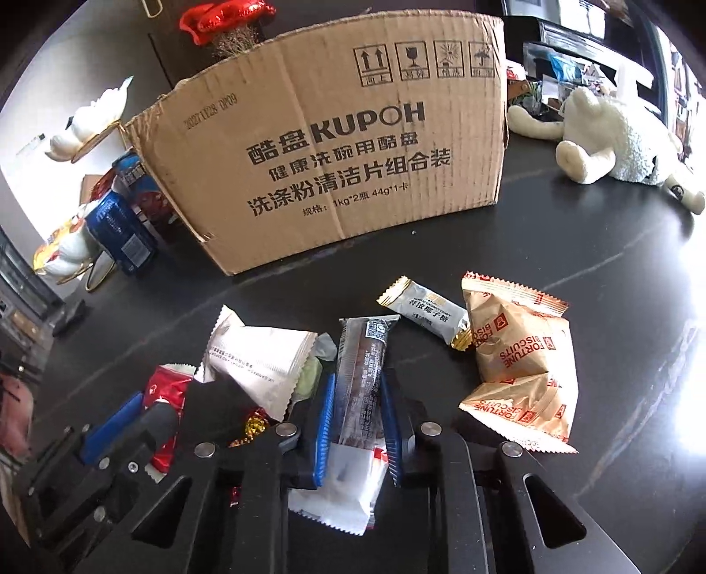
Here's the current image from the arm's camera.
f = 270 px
Query: Is the spot at (x=354, y=214) more than 40 centimeters from where the picture was taken? (Y/N)
Result: N.
Query: I need the actual distance from the spot at (x=560, y=194) to the spot at (x=354, y=214), not the on-screen one. Reply in plain English.
Result: approx 20.5 centimeters
Query: Estimate the camera's range to the spot at (x=301, y=441). Reply in plain English.
Result: About 7.5 centimeters from the camera.
Query: Depth of the spot at (x=179, y=199) from the viewer? Reply in plain English.
Result: Somewhere near 14.2 centimeters.
Query: please estimate depth for the spot at (x=560, y=194)
Reply in plain English.
Result: Its depth is about 19.4 centimeters.
